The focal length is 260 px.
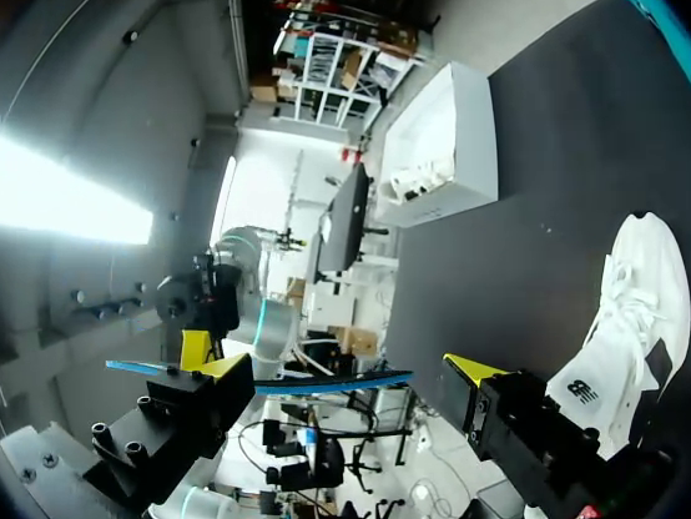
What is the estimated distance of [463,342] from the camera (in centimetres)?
42.5

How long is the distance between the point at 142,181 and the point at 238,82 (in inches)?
95.49

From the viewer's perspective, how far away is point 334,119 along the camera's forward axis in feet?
15.18

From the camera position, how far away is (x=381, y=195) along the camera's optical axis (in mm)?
681

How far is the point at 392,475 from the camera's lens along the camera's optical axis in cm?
175.9

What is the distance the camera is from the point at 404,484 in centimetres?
153.4

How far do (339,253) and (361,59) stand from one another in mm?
2824

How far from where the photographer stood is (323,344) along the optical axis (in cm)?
414.5

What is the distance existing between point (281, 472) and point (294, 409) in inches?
43.42

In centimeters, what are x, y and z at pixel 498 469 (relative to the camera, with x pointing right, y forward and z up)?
(76.3, 83.3, -104.7)

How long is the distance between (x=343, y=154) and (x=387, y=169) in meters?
4.50

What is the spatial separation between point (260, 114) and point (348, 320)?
4.17 meters

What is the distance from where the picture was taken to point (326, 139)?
4.70m

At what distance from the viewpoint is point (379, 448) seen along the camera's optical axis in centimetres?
212.1

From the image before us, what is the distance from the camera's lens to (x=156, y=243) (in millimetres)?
3506

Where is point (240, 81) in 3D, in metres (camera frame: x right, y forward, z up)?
(-1.890, 3.675, 3.192)

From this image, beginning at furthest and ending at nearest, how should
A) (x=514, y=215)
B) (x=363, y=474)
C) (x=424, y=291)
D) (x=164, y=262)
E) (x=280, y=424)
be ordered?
(x=280, y=424)
(x=164, y=262)
(x=363, y=474)
(x=424, y=291)
(x=514, y=215)

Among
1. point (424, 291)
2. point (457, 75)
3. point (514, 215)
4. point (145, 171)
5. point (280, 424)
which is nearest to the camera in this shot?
point (514, 215)

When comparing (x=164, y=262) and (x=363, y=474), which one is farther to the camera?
(x=164, y=262)

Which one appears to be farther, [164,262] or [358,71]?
[164,262]

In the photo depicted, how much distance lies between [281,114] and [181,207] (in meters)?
2.61

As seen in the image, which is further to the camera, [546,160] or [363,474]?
[363,474]

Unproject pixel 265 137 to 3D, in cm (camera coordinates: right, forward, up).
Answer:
(-156.8, 460.5, 237.4)
